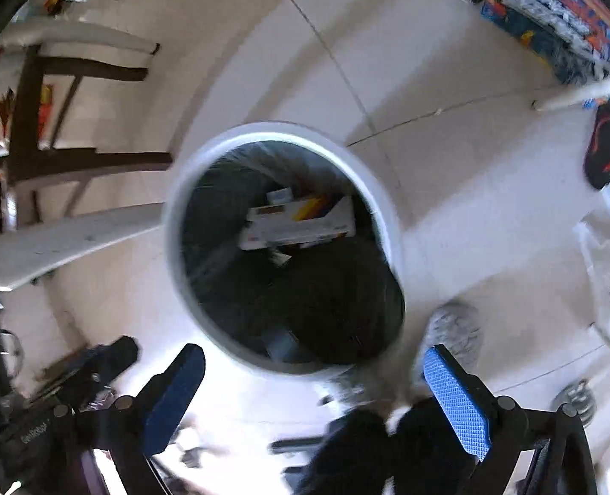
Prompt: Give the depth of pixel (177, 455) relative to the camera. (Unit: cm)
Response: I'd say 90.7 cm.

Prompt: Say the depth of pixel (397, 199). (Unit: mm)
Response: Roughly 420 mm.

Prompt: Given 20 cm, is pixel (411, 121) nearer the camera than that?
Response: No

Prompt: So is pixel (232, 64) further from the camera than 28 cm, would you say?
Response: Yes

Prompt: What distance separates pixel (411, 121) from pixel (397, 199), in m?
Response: Roughly 0.142 m in a straight line.

